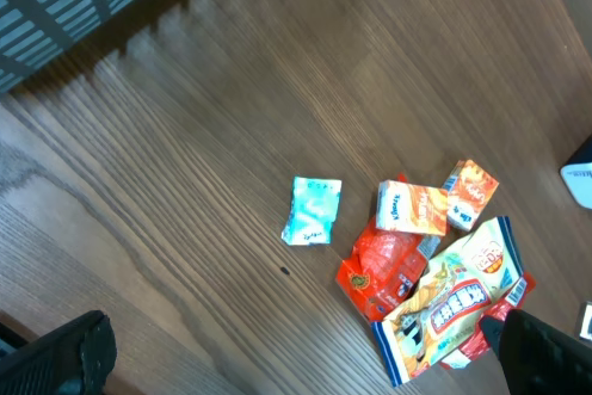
**Question:** From the wrist camera view, how far is the red pouch at pixel [384, 265] from the fingertips?
**Answer:** 0.35 metres

**Question:** What lateral offset do the fingertips have to make up to be aligned with the grey basket at pixel [2, 22]?
**Answer:** left 0.16 metres

**Question:** Find the gripper-frame vertical offset from the pointing axis to the grey basket at pixel [2, 22].
**Answer:** up 0.07 metres

